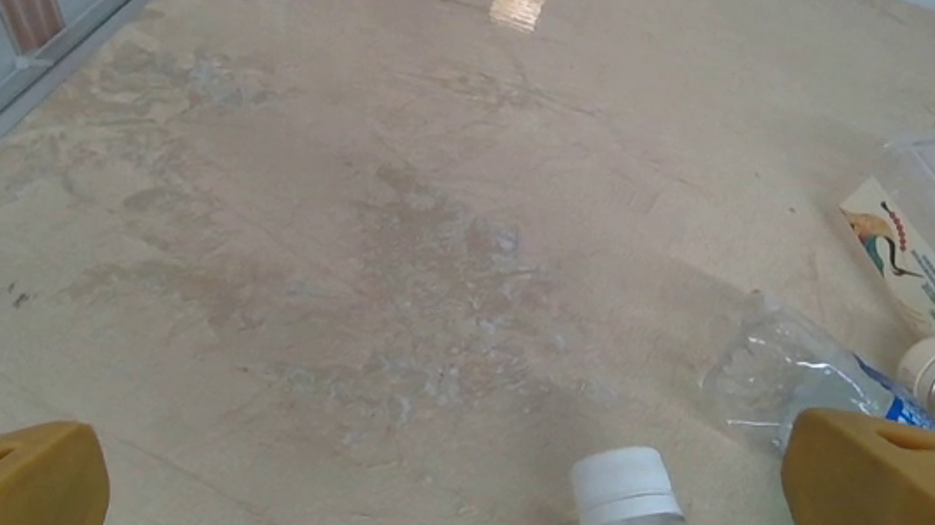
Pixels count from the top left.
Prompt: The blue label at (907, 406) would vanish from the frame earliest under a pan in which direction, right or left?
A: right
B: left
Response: B: left

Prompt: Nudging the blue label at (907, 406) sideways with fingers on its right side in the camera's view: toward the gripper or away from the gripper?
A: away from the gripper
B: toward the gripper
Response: B: toward the gripper

